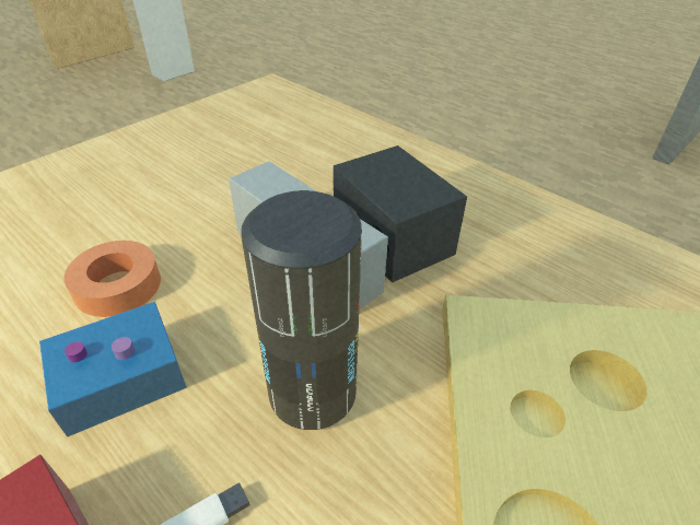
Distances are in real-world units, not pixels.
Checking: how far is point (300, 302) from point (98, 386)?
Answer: About 14 cm
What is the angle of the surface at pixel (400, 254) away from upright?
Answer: About 0 deg
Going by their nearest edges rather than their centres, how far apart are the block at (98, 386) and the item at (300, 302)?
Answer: About 5 cm
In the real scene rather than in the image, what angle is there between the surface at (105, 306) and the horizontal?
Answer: About 90 deg
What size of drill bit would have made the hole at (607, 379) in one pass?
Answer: About 4 cm
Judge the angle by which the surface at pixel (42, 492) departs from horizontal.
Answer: About 0 deg
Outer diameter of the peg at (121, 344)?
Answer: About 1 cm
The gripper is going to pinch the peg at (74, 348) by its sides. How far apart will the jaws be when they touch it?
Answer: About 1 cm
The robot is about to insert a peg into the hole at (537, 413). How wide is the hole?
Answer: About 3 cm
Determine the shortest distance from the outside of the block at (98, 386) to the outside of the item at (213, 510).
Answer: About 7 cm
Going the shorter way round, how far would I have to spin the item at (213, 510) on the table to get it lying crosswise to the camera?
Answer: About 33 deg
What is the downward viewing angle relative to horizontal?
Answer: About 42 deg
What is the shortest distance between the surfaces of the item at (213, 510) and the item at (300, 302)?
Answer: About 4 cm
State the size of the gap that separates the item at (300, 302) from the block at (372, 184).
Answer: About 9 cm
